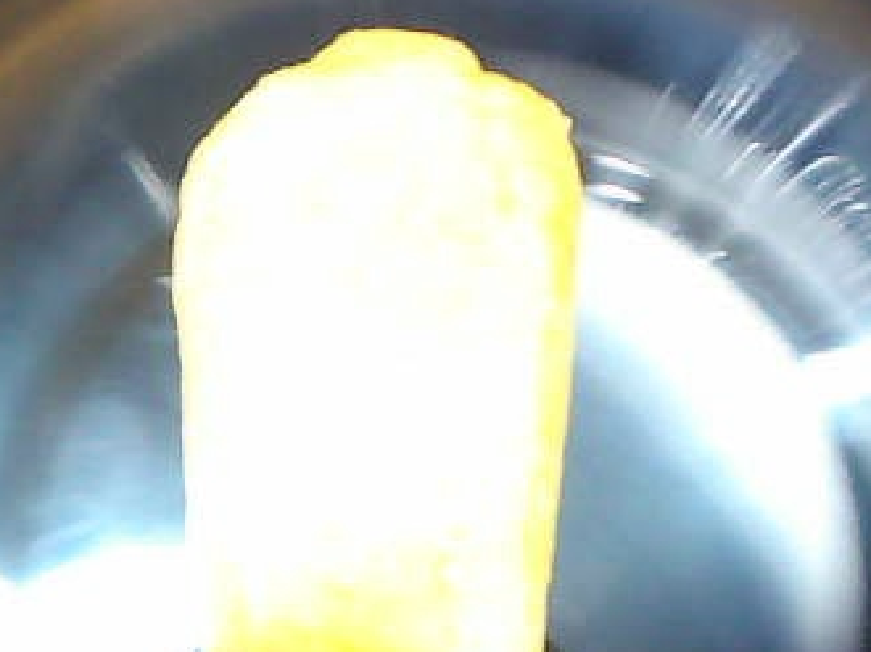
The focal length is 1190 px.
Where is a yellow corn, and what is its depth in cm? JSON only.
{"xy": [378, 410], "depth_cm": 9.6}
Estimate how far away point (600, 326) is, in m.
0.217
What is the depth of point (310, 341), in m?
0.096
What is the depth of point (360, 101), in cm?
9.6
